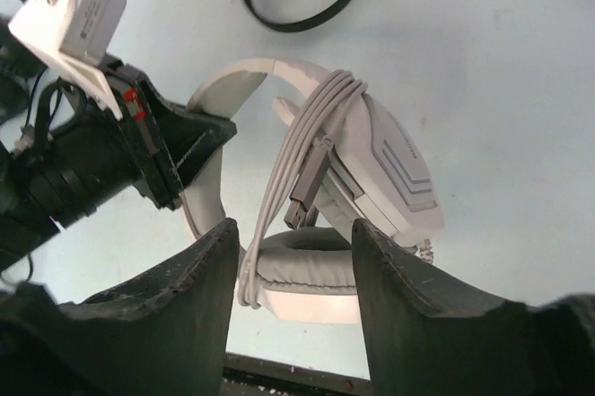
**Question:** Please find the distance between the white headset at <375, 187> and the gripper's fingertips.
(A) 5 cm (B) 8 cm
**Answer:** B

